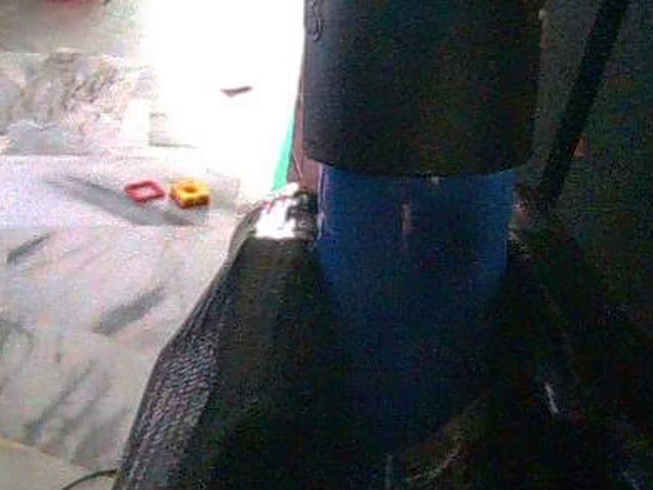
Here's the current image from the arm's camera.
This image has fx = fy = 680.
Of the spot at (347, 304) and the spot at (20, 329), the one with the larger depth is the spot at (20, 329).
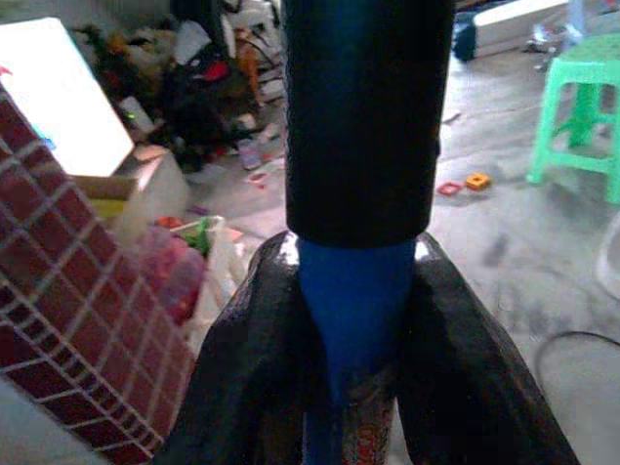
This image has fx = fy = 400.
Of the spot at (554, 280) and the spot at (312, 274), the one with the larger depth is the spot at (554, 280).
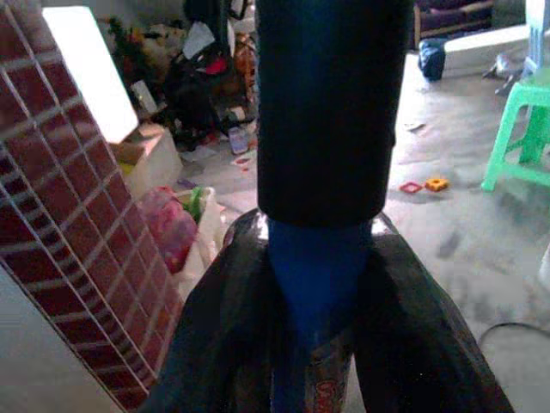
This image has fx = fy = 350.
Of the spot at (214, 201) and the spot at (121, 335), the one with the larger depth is the spot at (214, 201).
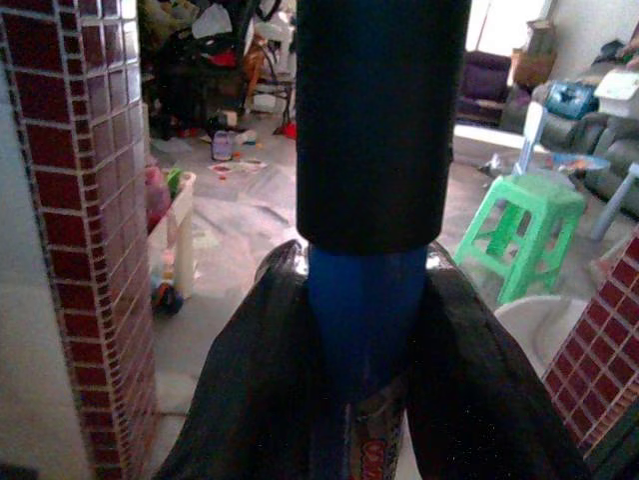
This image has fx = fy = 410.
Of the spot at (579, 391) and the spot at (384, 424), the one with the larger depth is the spot at (579, 391).
